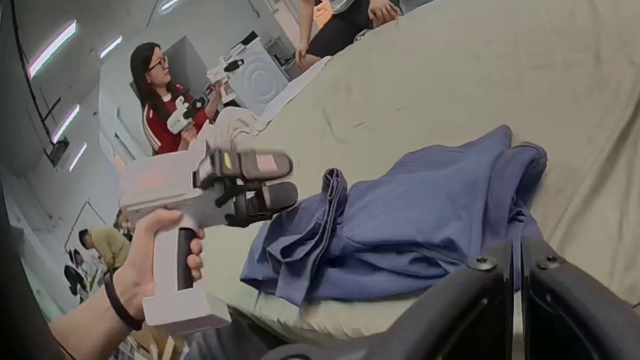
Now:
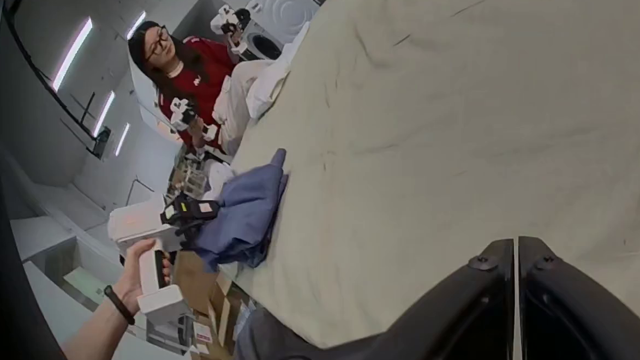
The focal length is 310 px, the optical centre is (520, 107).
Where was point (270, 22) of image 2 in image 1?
[241, 86]
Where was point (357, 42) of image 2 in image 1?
[325, 121]
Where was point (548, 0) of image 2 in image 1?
[450, 105]
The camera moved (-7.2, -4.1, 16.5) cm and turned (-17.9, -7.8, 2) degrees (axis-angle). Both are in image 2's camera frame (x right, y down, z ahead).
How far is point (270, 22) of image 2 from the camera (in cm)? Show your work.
In image 1: (241, 86)
Lens distortion: too large to triangulate
Depth ≈ 196.1 cm
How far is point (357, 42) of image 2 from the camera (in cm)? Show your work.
In image 1: (325, 121)
Lens distortion: too large to triangulate
Depth ≈ 50.7 cm
